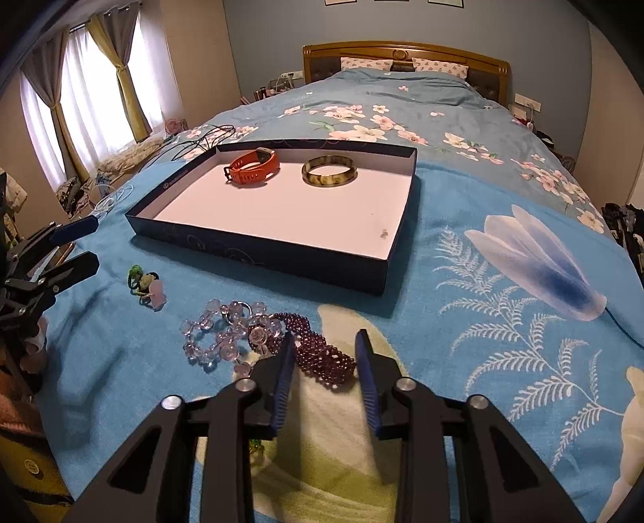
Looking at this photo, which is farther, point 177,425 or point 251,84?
point 251,84

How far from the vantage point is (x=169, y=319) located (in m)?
0.15

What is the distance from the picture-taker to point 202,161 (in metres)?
0.31

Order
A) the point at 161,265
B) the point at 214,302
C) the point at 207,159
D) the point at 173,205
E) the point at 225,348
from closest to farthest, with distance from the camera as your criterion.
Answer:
the point at 225,348 < the point at 214,302 < the point at 161,265 < the point at 173,205 < the point at 207,159

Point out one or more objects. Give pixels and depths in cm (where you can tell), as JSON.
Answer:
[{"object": "bed", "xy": [463, 250], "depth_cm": 16.9}, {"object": "orange watch", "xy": [252, 166]}, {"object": "bangle", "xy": [329, 171]}, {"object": "box", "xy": [258, 248], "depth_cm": 16.0}, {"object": "purple bead bracelet", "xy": [322, 356]}]

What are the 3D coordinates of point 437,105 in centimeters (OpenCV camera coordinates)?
(58.3, -88.4, 92.9)

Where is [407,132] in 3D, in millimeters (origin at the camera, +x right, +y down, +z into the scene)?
(232, -405, 571)

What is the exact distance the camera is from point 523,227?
17.9 cm

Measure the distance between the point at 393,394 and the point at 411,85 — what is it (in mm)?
1822

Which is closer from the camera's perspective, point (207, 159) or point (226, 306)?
point (226, 306)

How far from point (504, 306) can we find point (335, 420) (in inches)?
5.06

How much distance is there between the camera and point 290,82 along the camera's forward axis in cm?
189.1

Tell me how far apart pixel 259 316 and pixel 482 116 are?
4.332ft

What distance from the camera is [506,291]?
0.459ft

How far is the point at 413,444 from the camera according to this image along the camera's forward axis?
5.1 centimetres

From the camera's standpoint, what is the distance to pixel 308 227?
0.20m

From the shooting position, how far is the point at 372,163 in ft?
0.85

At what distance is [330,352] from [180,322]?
108 mm
